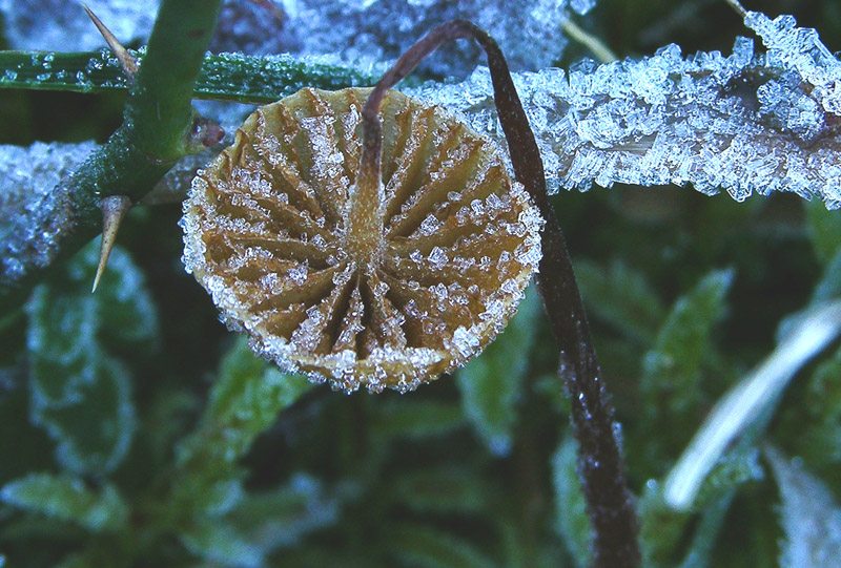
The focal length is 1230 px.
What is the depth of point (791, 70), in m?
0.053
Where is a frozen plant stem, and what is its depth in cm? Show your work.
Position in the image: (553, 293)
Endpoints: (439, 28), (637, 562)
Size in the image = √((637 − 439)² + (562 − 28)²) = 570 px
Physical size ≈ 2.5 cm
Depth = focal length × physical size / size in the image = 1230 × 2.5 / 570 = 5.4 cm
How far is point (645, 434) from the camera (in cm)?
7.2
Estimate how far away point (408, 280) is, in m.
0.050
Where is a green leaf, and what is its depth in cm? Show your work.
Position in the image: (87, 359)
Endpoints: (79, 472), (94, 244)
Size in the image = √((94 − 79)² + (472 − 244)²) = 228 px
Physical size ≈ 1.3 cm
Depth = focal length × physical size / size in the image = 1230 × 1.3 / 228 = 7.0 cm
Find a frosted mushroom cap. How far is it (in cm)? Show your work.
Position in the image: (339, 287)
Endpoints: (184, 208), (531, 271)
Size in the image = √((531 − 184)² + (271 − 208)²) = 353 px
Physical size ≈ 1.4 cm
Depth = focal length × physical size / size in the image = 1230 × 1.4 / 353 = 4.9 cm
